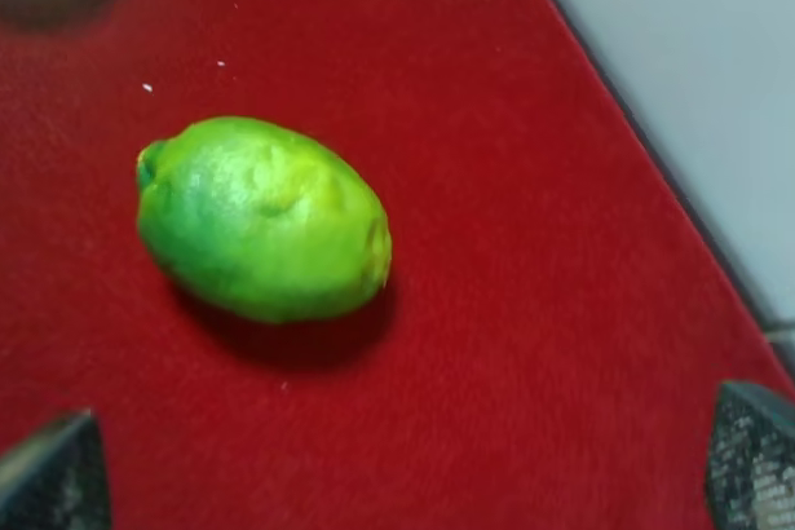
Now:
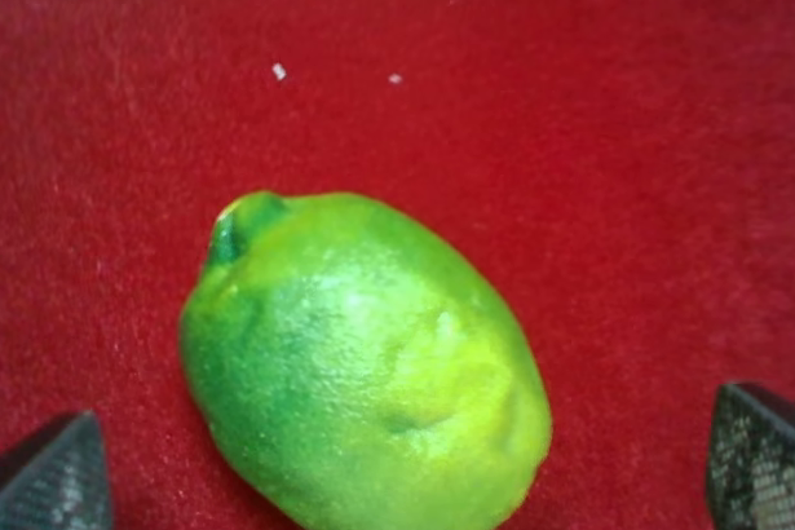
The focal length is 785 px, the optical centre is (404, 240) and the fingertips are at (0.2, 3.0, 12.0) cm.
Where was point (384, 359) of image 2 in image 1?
[246, 178]
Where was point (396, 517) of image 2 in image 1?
[292, 264]
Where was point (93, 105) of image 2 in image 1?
[45, 152]
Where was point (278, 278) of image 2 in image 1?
[174, 165]
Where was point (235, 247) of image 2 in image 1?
[150, 172]
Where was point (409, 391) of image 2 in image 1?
[266, 190]
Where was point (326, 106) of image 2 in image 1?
[186, 96]
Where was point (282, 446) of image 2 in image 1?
[211, 248]
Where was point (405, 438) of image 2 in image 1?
[277, 218]
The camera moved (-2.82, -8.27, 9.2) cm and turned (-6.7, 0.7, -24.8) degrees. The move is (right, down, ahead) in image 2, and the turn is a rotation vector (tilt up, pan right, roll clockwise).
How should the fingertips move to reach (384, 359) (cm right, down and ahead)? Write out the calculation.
Match in image 1: (246, 178)
Lens distortion: small
Corrected for the turn = (246, 178) rotated by (6.7, -0.7, 24.8) degrees = (294, 22)
Shift in y = 22 - 359 = -337 px
Pixels from centre = 22 - 240 = -218 px
Depth = (focal length * move down - pixels from centre * move ahead) / shift = (785 * (-8.27) - (-218) * 9.2) / (-337) = (-6491.95 - (-2005.6)) / (-337) = -4486.35 / (-337) = 13.3 cm
Right of the camera = (x - centre x) * depth / focal length = (384 - 404) * 13.3 / 785 = -0.3 cm
Down from the camera = (y - centre y) * depth / focal length = (359 - 240) * 13.3 / 785 = 2.0 cm
From the fingertips = (right, down, depth) - fingertips = (-0.3, 2.0, 13.3) - (0.2, 3.0, 12.0) = (-0.5, -1.0, 1.3) cm
Between the fingers? no
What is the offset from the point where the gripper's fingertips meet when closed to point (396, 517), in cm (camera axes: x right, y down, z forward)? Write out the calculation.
Match in image 1: (292, 264)
Lens distortion: small
Corrected for the turn = (292, 264) rotated by (6.7, -0.7, 24.8) degrees = (302, 123)
Shift in y = 123 - 517 = -394 px
Pixels from centre = 123 - 240 = -117 px
Depth = (focal length * move down - pixels from centre * move ahead) / shift = (785 * (-8.27) - (-117) * 9.2) / (-394) = (-6491.95 - (-1076.4)) / (-394) = -5415.55 / (-394) = 13.7 cm
Right of the camera = (x - centre x) * depth / focal length = (396 - 404) * 13.7 / 785 = -0.1 cm
Down from the camera = (y - centre y) * depth / focal length = (517 - 240) * 13.7 / 785 = 4.8 cm
From the fingertips = (right, down, depth) - fingertips = (-0.1, 4.8, 13.7) - (0.2, 3.0, 12.0) = (-0.3, 1.8, 1.7) cm
Between the fingers? no
